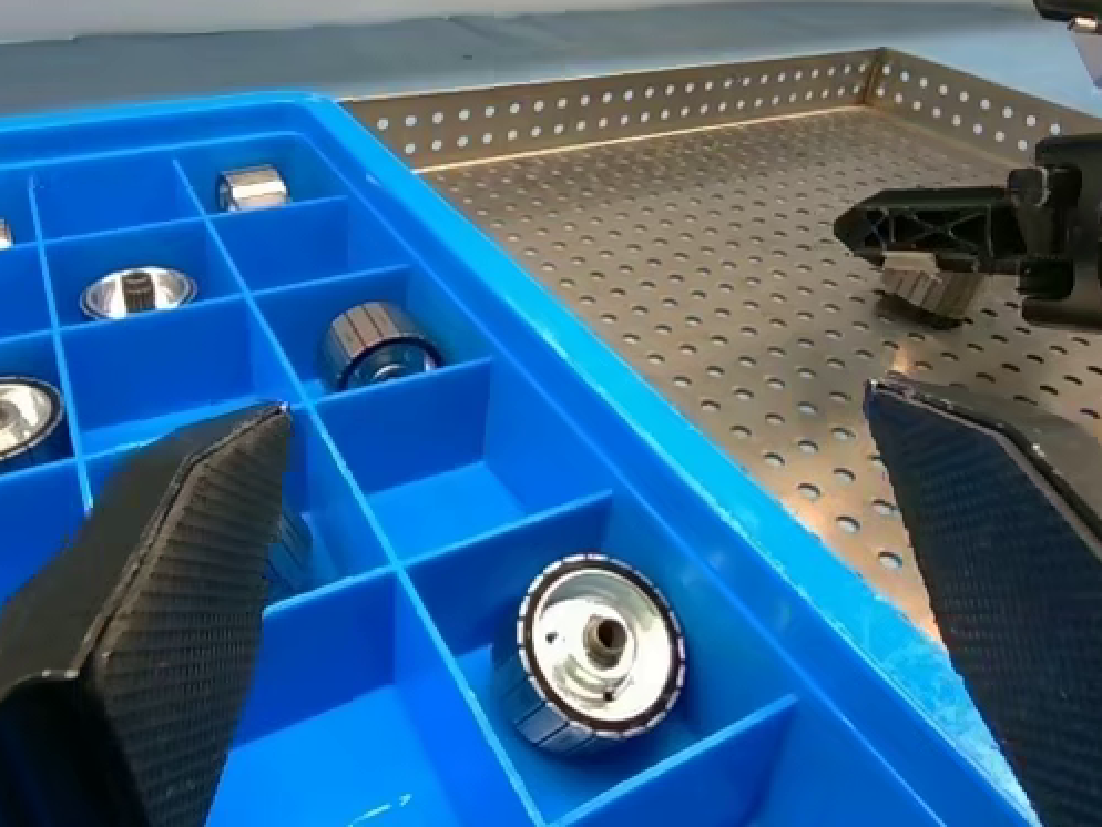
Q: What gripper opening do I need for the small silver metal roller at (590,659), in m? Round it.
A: about 0.03 m
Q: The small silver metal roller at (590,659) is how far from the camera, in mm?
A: about 168 mm
